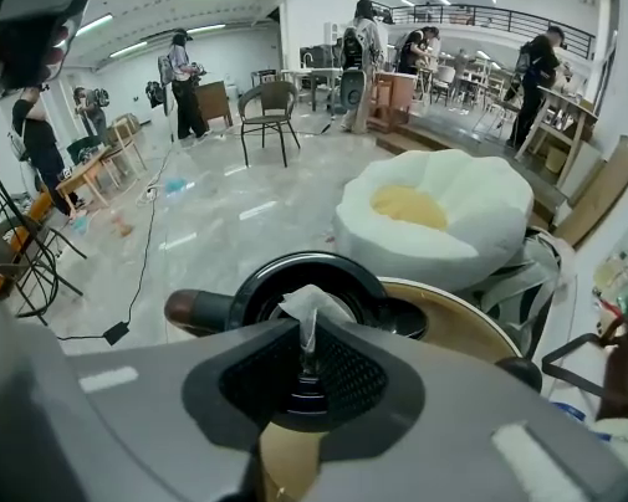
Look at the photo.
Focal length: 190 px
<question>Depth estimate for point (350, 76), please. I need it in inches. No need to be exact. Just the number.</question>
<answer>62</answer>
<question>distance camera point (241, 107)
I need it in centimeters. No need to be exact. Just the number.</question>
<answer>134</answer>
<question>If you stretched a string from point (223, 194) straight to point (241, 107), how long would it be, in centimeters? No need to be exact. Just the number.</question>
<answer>86</answer>
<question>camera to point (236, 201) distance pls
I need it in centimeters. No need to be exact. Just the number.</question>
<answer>125</answer>
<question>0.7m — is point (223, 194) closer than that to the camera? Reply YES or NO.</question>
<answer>NO</answer>
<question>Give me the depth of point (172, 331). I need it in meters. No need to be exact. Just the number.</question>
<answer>0.70</answer>
